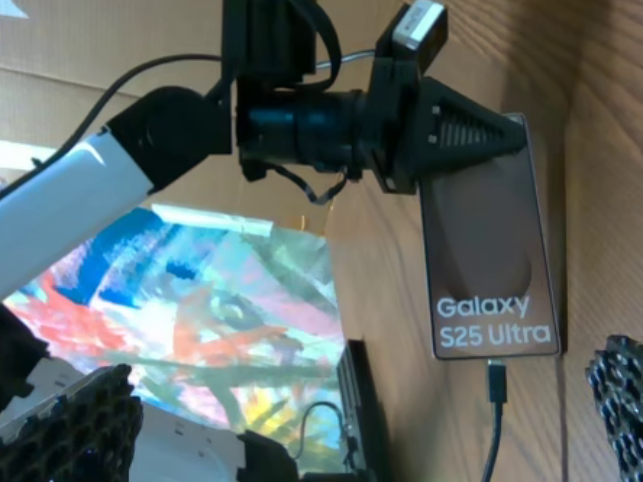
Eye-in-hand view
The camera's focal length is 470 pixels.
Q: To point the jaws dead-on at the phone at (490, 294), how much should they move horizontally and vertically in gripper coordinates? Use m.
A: 0.088 meters right; 0.092 meters down
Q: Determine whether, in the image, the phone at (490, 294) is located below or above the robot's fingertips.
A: above
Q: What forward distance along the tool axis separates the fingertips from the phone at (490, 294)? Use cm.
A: 17.4 centimeters
